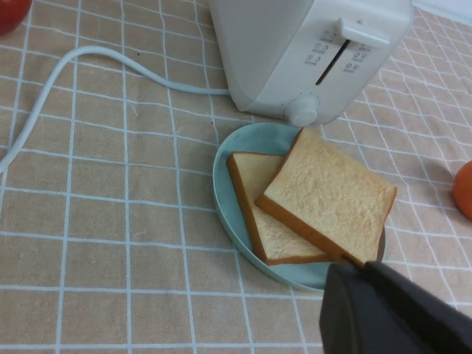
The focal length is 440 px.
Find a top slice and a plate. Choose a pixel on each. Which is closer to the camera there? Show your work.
Top slice: pixel (326, 195), depth ≈ 40.7 cm
Plate: pixel (265, 138), depth ≈ 47.2 cm
Comparison: 40.7 < 47.2
Closer to the camera: top slice
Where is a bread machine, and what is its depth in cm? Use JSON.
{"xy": [306, 48], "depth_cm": 40.7}
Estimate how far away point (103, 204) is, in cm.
36.5
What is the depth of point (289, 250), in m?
0.383
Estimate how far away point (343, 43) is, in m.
0.407
